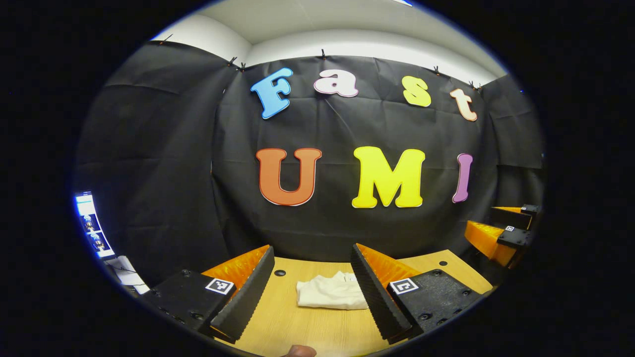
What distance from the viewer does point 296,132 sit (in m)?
0.456

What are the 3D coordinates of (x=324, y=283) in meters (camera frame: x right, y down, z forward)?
(0.026, 0.342, 0.381)

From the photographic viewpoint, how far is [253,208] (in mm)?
507

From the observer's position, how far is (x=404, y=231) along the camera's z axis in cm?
47.4

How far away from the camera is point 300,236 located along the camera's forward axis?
20.15 inches

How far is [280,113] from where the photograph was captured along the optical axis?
426mm

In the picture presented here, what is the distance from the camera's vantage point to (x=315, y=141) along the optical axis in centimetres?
46.8

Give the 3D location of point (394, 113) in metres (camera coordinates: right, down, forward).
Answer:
(0.254, -0.250, 0.428)

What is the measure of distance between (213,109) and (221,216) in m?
0.443

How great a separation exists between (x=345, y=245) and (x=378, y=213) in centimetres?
16.8

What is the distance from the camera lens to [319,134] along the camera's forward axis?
0.461m

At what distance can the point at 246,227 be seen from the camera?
51.5 cm

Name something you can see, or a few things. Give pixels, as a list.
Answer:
- table (307, 332)

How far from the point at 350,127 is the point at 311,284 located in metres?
0.550

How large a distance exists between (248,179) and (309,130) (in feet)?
0.872
